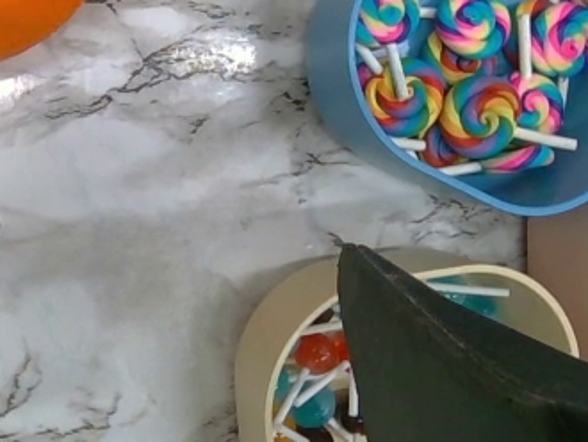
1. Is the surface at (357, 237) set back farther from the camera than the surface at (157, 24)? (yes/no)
Yes.
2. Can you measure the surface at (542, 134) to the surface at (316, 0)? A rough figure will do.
0.08 m.
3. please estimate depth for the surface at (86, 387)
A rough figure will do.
0.22 m.
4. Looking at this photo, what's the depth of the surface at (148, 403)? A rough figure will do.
0.23 m.
